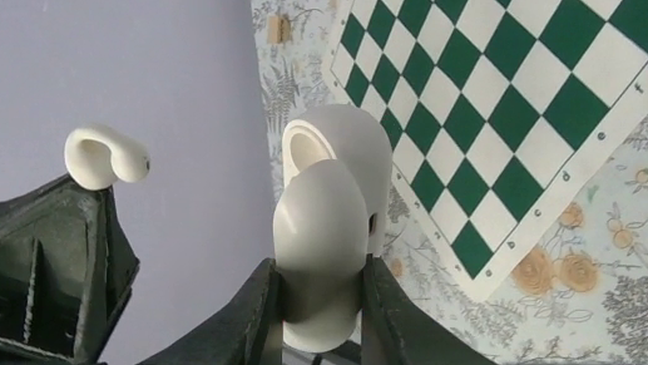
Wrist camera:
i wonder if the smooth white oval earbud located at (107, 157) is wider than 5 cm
No.
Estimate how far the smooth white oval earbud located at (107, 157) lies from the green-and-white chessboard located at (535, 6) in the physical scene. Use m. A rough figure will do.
Roughly 0.32 m.
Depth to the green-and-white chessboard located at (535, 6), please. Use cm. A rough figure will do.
Roughly 37 cm.
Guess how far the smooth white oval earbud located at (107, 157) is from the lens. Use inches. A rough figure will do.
Roughly 7 in.
